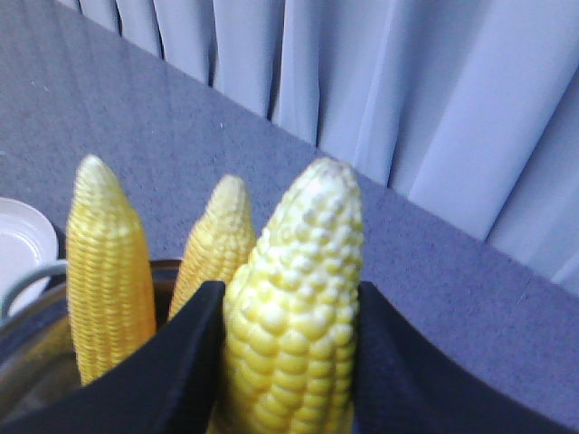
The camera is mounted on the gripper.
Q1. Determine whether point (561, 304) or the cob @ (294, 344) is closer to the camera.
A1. The cob @ (294, 344).

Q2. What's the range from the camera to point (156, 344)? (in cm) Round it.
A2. ~8 centimeters.

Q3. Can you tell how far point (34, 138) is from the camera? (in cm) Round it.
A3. ~63 centimeters.

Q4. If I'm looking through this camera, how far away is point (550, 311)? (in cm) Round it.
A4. ~49 centimeters.

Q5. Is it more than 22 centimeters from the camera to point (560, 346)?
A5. Yes.

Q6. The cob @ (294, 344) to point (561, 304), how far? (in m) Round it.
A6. ~0.49 meters.

